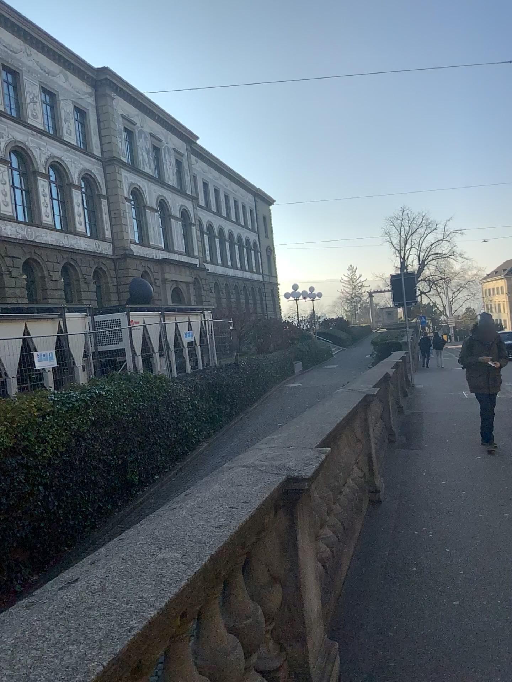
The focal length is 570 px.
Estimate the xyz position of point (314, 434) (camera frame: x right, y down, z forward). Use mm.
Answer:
(337, 567, 3188)

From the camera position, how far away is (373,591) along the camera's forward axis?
3.45 metres

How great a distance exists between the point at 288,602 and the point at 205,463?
65 cm

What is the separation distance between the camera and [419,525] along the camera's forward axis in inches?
184

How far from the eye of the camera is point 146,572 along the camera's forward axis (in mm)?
1281

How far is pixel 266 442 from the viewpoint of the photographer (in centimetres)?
282

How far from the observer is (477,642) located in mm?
2871

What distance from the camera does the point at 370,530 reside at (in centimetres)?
461

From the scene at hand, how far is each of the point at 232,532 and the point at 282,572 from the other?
833 millimetres

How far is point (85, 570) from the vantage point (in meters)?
1.31

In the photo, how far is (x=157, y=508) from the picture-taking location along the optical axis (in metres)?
1.78

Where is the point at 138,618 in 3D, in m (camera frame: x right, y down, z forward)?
(-0.22, 0.55, 1.09)

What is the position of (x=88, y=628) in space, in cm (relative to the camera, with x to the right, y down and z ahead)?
(-31, 54, 104)

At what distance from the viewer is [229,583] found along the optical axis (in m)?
1.92
